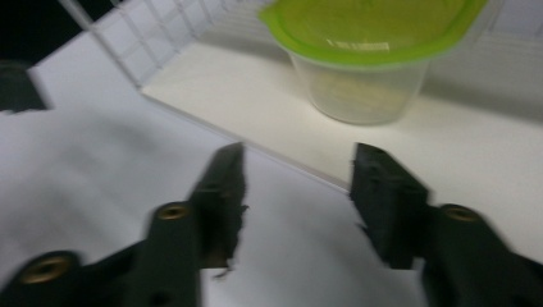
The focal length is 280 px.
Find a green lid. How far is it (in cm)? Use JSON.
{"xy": [334, 22], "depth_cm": 14.6}
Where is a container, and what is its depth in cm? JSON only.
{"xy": [360, 44], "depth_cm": 13.0}
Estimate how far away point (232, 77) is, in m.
0.231
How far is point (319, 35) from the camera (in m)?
0.140
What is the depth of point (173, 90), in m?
0.239
